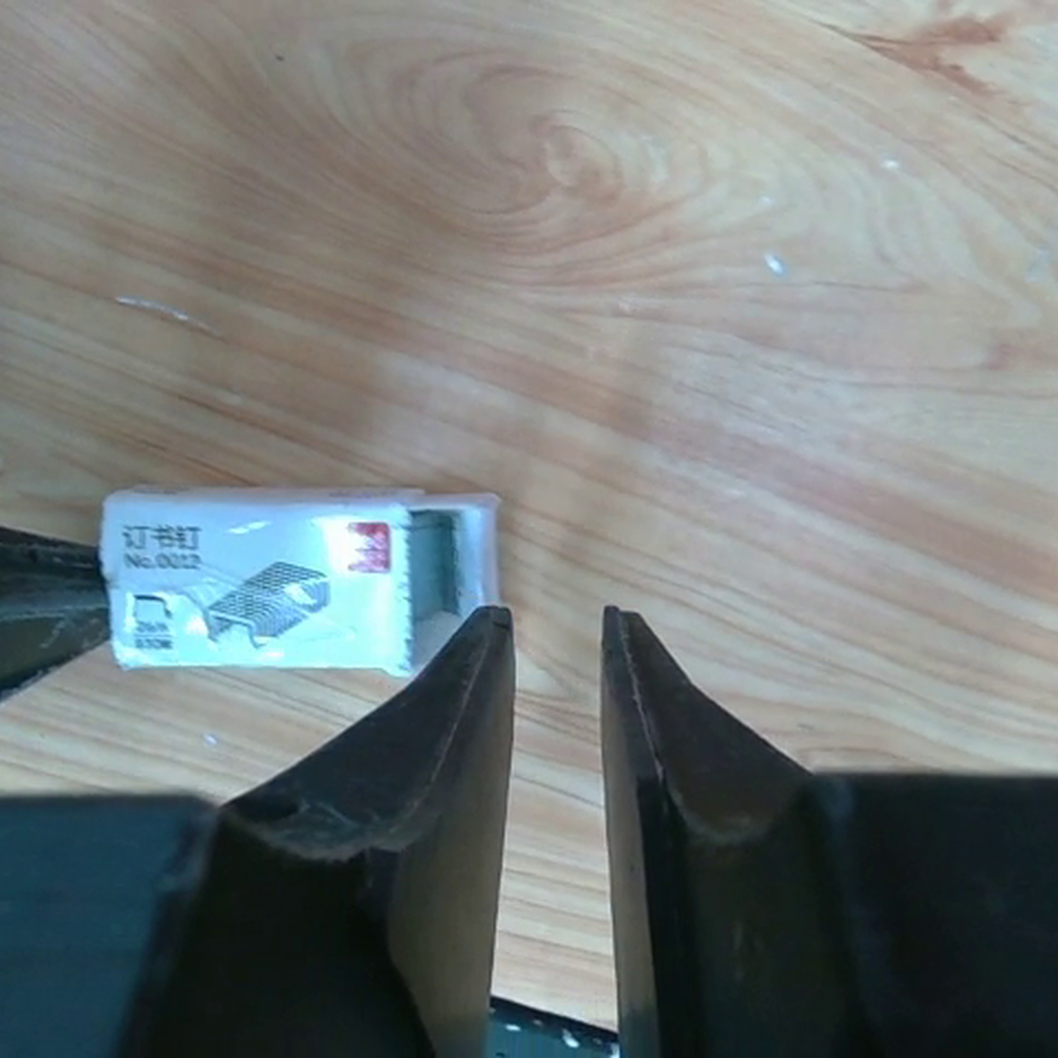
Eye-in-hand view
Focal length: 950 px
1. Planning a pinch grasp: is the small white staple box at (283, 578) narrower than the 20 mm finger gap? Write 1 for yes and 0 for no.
0
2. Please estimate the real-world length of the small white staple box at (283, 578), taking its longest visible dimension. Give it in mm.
67 mm.
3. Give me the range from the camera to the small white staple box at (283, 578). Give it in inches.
About 6 in.
